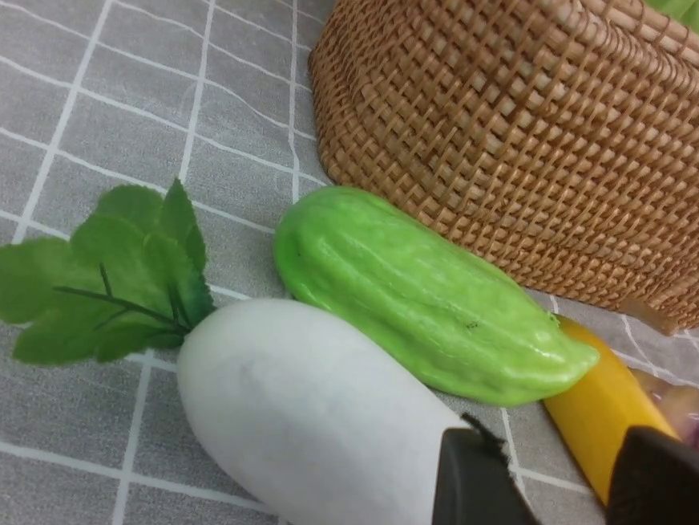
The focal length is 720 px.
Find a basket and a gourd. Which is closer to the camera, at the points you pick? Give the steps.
Basket: at (547, 122), depth ~ 28.9 cm
Gourd: at (366, 265), depth ~ 26.1 cm
Compare the depths: 26.1 < 28.9
Closer: gourd
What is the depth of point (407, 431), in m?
0.20
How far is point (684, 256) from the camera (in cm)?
36.3
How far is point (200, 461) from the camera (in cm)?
22.1
